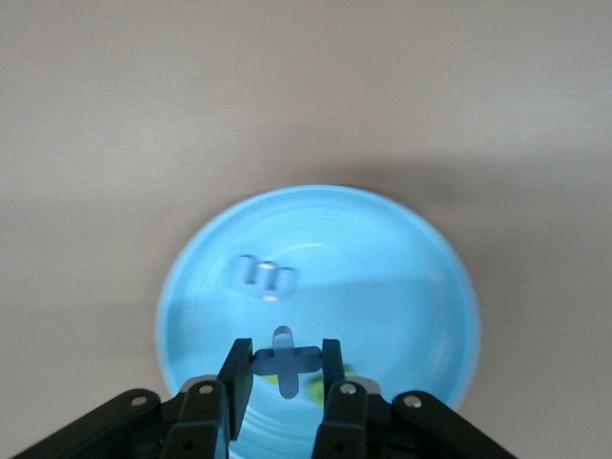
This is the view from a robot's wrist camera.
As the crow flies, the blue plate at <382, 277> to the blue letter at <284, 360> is 4.8 inches.
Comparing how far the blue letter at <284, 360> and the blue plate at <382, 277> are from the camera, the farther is the blue plate.
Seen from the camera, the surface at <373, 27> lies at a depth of 8.9 inches.
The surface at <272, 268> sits 9.7 inches from the camera.
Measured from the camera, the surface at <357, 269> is 9.8 inches away.
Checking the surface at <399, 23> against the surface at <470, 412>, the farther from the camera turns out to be the surface at <470, 412>.
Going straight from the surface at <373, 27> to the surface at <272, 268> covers 6.5 inches.
